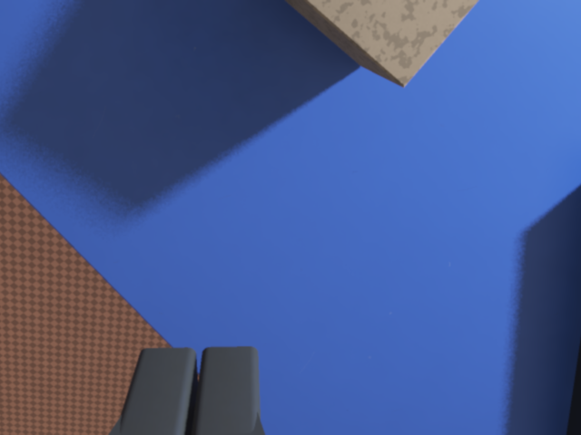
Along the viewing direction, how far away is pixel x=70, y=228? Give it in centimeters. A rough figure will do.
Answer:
27
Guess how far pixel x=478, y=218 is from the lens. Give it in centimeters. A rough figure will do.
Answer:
29
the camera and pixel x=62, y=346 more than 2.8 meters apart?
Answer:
no
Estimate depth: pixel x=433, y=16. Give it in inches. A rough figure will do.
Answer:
7
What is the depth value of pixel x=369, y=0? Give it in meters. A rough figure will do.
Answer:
0.18
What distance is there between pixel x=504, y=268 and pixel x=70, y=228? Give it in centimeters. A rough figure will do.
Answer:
25
